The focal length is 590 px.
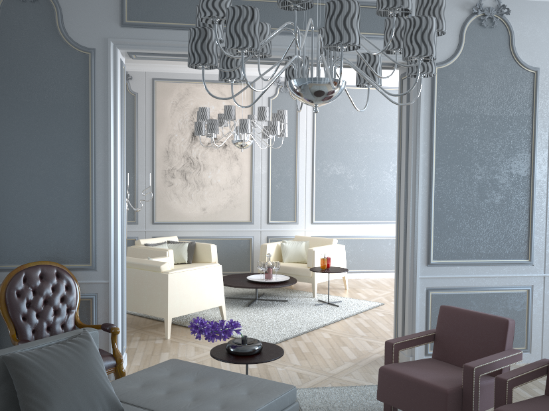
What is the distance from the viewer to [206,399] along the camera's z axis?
8.71 feet

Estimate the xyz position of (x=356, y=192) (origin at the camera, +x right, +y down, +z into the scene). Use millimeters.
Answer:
(1101, -173, 7843)

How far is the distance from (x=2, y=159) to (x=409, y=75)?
8.79 ft

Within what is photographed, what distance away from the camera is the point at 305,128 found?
25.3 ft

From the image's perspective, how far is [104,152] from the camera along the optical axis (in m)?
3.87

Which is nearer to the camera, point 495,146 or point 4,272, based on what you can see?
point 4,272

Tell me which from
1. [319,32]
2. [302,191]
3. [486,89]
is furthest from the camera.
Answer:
[302,191]

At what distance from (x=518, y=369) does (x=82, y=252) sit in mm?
2705

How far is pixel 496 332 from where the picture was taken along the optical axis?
313 cm

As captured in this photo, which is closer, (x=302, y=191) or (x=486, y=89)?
(x=486, y=89)

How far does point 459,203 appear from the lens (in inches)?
165

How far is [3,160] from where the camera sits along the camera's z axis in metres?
3.80

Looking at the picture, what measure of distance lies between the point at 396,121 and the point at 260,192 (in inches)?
81.3

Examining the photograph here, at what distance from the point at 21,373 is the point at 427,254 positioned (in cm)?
284

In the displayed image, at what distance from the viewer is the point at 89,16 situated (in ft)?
12.5

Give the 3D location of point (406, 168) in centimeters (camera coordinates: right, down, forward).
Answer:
(96, -27, 423)

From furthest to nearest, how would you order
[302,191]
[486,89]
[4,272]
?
[302,191] > [486,89] > [4,272]

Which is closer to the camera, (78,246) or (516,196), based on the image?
(78,246)

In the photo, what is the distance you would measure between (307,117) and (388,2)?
583 cm

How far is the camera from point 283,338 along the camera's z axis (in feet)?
16.2

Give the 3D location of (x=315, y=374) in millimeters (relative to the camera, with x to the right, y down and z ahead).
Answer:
(286, 1174, 4070)

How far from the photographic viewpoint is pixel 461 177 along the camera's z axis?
4199 mm

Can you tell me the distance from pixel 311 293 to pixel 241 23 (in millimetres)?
5215
